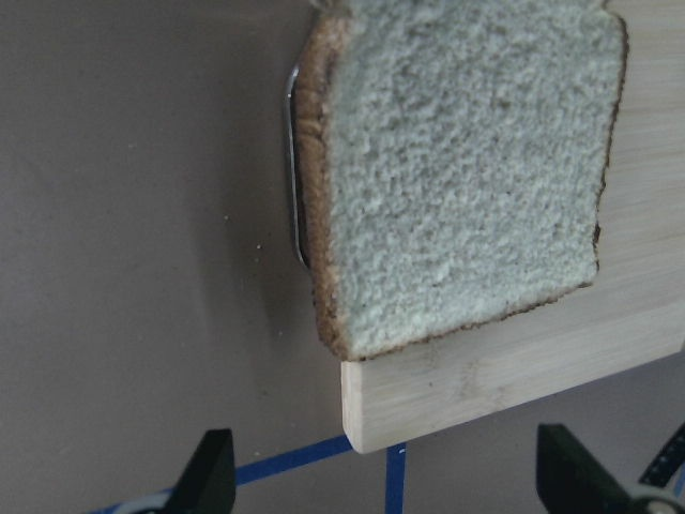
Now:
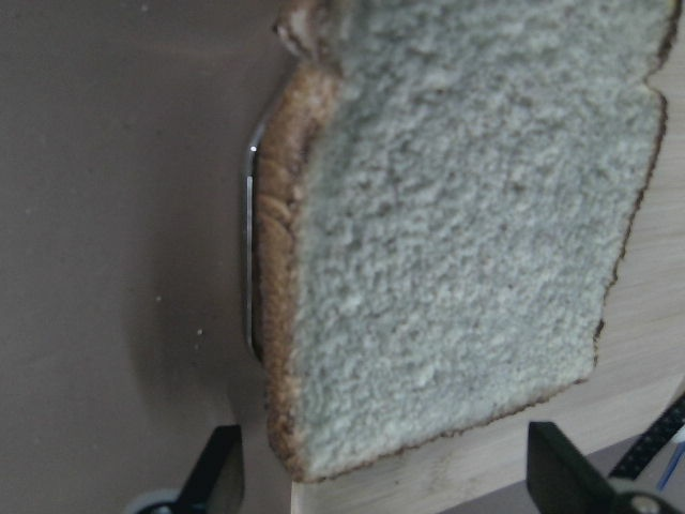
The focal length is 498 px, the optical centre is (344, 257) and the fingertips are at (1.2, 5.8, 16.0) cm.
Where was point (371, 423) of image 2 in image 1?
[400, 313]
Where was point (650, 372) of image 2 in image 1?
[664, 292]
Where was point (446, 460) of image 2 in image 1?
[474, 367]
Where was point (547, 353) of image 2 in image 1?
[550, 256]
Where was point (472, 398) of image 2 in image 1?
[486, 295]
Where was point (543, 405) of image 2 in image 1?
[553, 306]
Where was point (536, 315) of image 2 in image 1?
[535, 219]
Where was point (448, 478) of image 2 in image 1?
[478, 385]
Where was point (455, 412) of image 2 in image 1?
[472, 307]
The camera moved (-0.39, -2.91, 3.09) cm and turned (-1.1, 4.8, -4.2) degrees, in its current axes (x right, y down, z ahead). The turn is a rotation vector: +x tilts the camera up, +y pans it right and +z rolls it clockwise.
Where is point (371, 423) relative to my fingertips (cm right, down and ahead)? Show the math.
In image 1: (400, 313)
Lens distortion: small
Without the rotation = (400, 313) rotated by (1.1, -4.8, 4.2) degrees = (354, 305)
Shift in y = 305 - 423 = -118 px
Pixels from centre = 305 - 257 = 48 px
Depth = (focal length * move down - pixels from centre * move ahead) / shift = (498 * (-2.91) - 48 * 3.09) / (-118) = (-1449.18 - 148.32) / (-118) = -1597.5 / (-118) = 13.5 cm
Right of the camera = (x - centre x) * depth / focal length = (371 - 344) * 13.5 / 498 = 0.7 cm
Down from the camera = (y - centre y) * depth / focal length = (423 - 257) * 13.5 / 498 = 4.5 cm
From the fingertips = (right, down, depth) - fingertips = (0.7, 4.5, 13.5) - (1.2, 5.8, 16.0) = (-0.5, -1.3, -2.5) cm
If I closed now, would that point be between the fingertips? maybe
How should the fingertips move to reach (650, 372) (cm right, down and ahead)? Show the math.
In image 1: (664, 292)
Lens distortion: small
Without the rotation = (664, 292) rotated by (1.1, -4.8, 4.2) degrees = (605, 302)
Shift in y = 302 - 372 = -70 px
Pixels from centre = 302 - 257 = 45 px
Depth = (focal length * move down - pixels from centre * move ahead) / shift = (498 * (-2.91) - 45 * 3.09) / (-70) = (-1449.18 - 139.05) / (-70) = -1588.23 / (-70) = 22.7 cm
Right of the camera = (x - centre x) * depth / focal length = (650 - 344) * 22.7 / 498 = 13.9 cm
Down from the camera = (y - centre y) * depth / focal length = (372 - 257) * 22.7 / 498 = 5.2 cm
From the fingertips = (right, down, depth) - fingertips = (13.9, 5.2, 22.7) - (1.2, 5.8, 16.0) = (12.7, -0.6, 6.7) cm
If I closed now, would that point be between the fingertips? no
